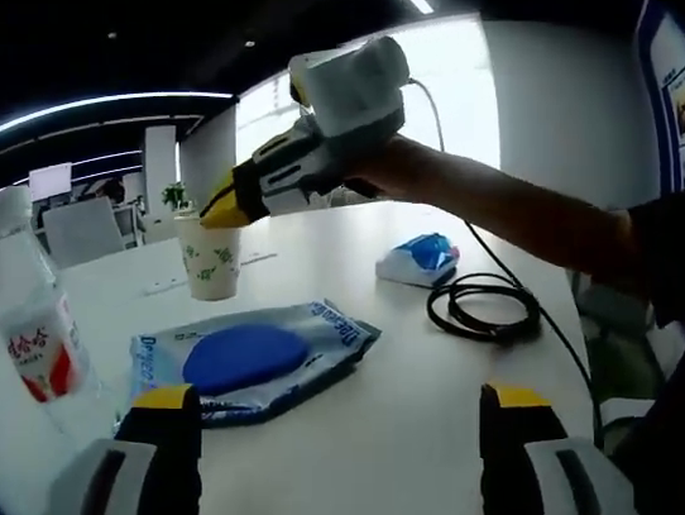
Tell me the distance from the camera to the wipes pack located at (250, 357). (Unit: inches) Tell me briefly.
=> I'd say 7.9 inches.
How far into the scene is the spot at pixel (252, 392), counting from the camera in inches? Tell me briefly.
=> Close to 6.9 inches.
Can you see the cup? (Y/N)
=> Y
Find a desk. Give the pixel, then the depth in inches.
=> (364, 449), 5.2 inches
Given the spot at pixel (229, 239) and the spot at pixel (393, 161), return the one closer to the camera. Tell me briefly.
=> It's the spot at pixel (393, 161).
